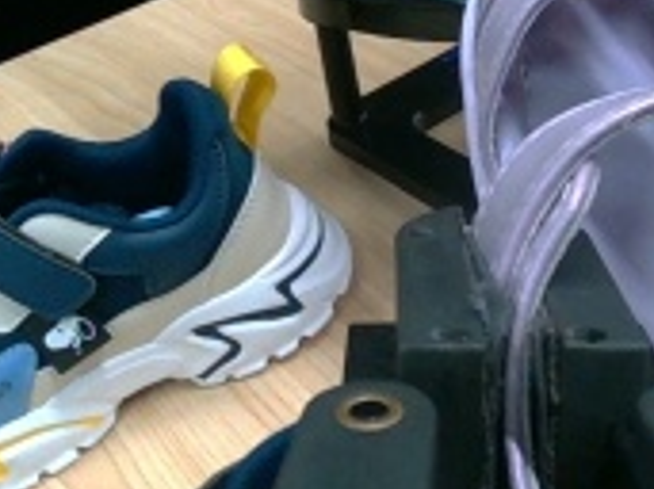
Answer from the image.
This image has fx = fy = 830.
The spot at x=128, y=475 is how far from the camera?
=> 30.9cm
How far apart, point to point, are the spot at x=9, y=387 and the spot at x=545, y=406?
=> 25.5cm
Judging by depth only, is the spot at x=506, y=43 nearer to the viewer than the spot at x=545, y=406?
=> nope
